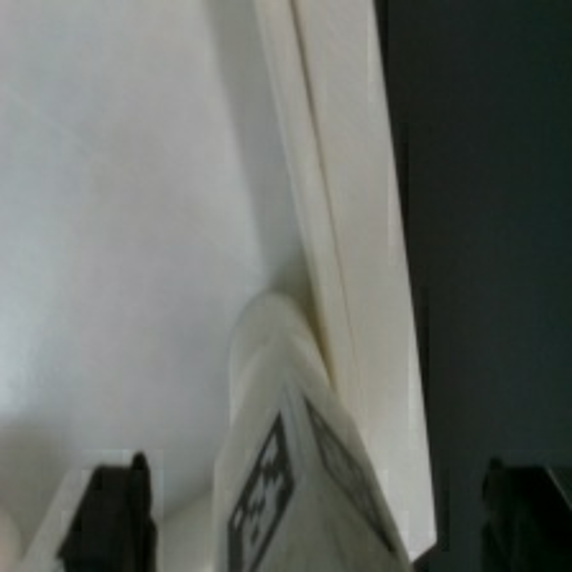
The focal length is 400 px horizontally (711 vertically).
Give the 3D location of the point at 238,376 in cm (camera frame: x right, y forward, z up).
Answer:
(-1.8, 13.9, -1.8)

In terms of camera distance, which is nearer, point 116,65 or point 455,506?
point 116,65

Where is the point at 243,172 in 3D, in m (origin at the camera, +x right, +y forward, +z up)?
(-0.016, 0.143, 0.022)

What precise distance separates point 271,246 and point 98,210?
60 millimetres

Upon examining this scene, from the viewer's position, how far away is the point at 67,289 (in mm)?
139

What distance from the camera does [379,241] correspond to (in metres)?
0.127

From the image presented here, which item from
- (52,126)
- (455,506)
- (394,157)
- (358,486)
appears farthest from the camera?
(455,506)

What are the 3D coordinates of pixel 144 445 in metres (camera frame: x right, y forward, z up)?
(-0.055, 0.152, -0.035)

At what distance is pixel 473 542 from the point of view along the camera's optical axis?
7.43 inches

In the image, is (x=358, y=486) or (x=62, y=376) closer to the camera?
(x=358, y=486)

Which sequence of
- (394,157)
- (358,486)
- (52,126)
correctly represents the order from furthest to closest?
1. (394,157)
2. (52,126)
3. (358,486)

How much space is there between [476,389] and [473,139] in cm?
6.1

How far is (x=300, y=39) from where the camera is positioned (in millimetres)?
114

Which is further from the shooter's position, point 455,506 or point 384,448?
point 455,506

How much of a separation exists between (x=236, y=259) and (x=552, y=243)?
13.2cm

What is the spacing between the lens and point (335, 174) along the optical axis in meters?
0.121

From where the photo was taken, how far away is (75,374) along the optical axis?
0.144 meters

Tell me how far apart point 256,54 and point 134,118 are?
4.2 centimetres

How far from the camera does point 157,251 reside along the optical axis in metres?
0.142

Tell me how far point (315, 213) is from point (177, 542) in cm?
8.8

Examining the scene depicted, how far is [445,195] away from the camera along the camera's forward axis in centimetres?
15.8

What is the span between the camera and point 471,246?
0.164 metres

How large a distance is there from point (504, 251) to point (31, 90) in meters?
0.176
